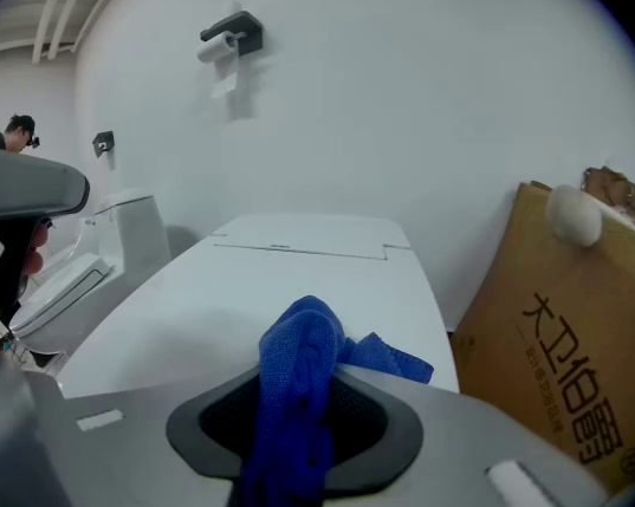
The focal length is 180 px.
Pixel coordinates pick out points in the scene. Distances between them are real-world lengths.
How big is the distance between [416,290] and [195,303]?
0.864 feet

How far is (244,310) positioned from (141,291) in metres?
0.183

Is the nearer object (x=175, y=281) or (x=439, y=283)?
(x=175, y=281)

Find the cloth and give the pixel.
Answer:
[300,350]

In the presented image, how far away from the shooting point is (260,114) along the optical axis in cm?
46.3

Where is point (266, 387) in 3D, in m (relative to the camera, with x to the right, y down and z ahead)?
(-0.023, 0.062, 0.068)

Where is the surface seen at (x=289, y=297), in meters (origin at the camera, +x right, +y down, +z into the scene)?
(-0.031, 0.048, 0.191)

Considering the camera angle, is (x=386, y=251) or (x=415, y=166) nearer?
(x=386, y=251)

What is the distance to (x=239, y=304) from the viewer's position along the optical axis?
178mm

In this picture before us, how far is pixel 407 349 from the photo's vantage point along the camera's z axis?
5.28 inches

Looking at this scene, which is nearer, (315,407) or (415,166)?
(315,407)

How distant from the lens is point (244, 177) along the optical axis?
0.565 m

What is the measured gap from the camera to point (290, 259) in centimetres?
25.9

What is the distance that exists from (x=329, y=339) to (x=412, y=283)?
6.58 inches

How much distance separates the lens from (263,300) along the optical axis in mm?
185

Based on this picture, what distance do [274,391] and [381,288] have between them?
0.168 metres

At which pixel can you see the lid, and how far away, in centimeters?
(227, 310), 17.0 centimeters

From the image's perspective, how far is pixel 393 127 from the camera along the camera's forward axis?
404 mm

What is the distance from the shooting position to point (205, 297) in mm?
186
